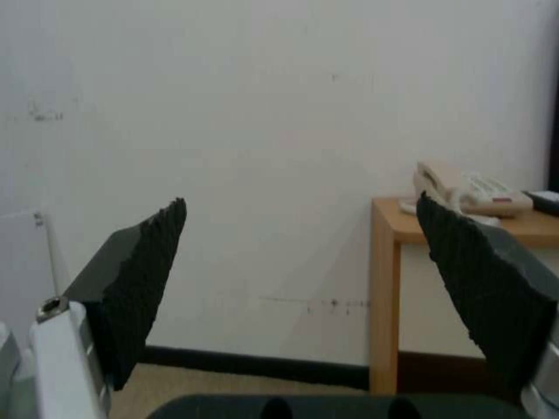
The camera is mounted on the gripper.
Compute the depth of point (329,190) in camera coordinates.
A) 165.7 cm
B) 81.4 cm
B)
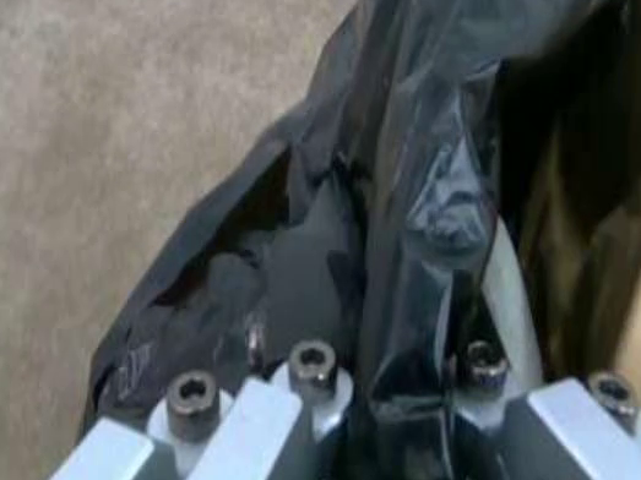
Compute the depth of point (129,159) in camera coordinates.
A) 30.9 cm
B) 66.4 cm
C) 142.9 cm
B)
